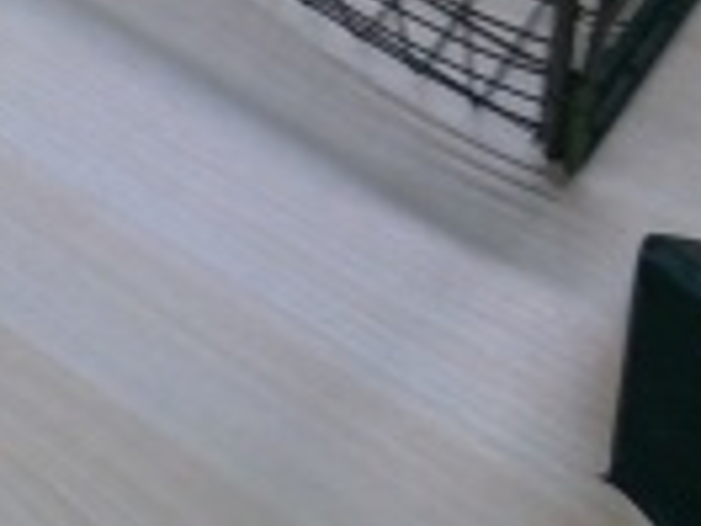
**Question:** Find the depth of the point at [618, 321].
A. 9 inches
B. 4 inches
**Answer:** A. 9 inches

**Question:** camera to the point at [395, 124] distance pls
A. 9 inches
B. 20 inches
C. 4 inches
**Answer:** A. 9 inches

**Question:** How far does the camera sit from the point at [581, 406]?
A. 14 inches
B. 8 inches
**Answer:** B. 8 inches

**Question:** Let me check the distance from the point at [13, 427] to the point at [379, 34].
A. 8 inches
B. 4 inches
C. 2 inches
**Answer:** B. 4 inches

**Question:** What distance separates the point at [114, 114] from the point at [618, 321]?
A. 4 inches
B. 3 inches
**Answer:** A. 4 inches

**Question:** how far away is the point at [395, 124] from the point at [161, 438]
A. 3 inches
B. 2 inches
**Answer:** A. 3 inches

